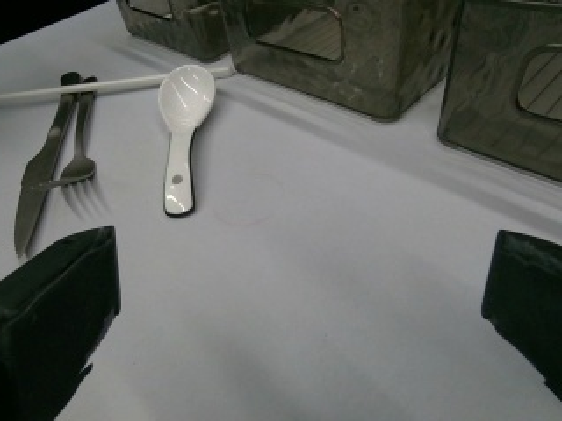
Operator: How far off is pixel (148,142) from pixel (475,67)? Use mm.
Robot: About 199 millimetres
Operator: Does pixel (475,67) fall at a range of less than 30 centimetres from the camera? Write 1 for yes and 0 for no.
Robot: 1
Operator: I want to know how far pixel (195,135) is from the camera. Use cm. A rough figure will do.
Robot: About 26 centimetres
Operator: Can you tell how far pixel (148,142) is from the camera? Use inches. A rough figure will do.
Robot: About 10 inches
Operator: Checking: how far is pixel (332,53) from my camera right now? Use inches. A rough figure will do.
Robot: About 10 inches
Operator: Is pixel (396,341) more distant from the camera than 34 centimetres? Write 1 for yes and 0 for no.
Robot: 0
